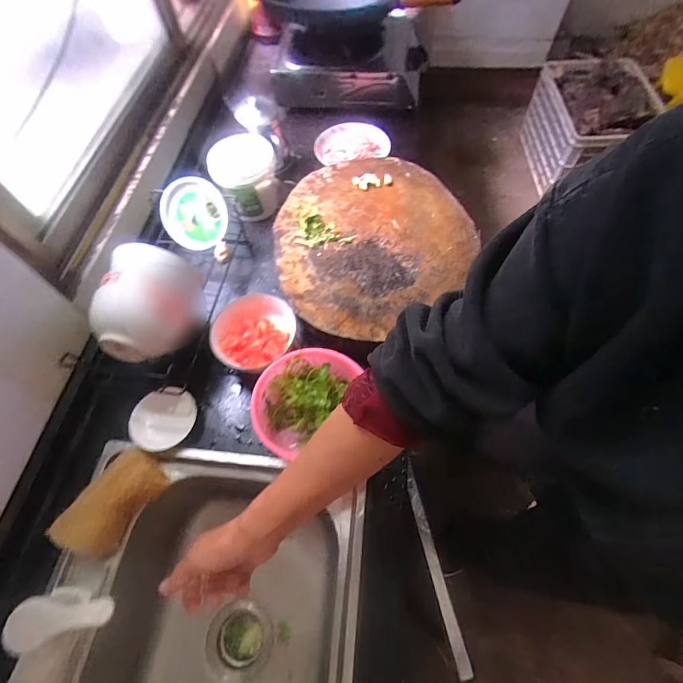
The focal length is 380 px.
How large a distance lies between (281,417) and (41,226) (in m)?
0.472

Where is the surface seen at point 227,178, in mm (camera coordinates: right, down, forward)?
(-223, -319, 751)

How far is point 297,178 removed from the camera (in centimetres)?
85.4

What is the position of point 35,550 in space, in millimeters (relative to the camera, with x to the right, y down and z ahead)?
(-419, 286, 523)

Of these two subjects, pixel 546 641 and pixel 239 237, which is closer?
pixel 239 237

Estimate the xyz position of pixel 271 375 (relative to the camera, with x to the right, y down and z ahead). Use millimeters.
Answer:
(-104, 50, 567)

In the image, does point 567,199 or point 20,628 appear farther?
point 20,628

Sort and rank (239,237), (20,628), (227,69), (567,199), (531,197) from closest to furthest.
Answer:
(567,199) → (20,628) → (239,237) → (227,69) → (531,197)

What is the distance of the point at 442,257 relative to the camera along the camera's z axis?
0.663 m

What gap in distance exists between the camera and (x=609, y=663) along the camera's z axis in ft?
3.179

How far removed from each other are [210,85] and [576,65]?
1403 mm

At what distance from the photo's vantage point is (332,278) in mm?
651

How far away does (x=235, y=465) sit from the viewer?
0.597m

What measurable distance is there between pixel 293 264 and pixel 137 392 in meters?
0.336

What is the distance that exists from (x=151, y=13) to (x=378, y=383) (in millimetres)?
1049

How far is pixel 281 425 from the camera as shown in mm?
604

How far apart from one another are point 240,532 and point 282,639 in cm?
36.9

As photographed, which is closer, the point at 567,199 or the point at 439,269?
the point at 567,199

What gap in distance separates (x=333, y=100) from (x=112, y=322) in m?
0.716

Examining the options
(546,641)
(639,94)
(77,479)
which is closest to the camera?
(77,479)

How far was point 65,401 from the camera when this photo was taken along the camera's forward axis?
57.0 cm

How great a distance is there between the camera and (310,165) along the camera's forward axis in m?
0.852

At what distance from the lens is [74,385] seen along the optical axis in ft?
1.893
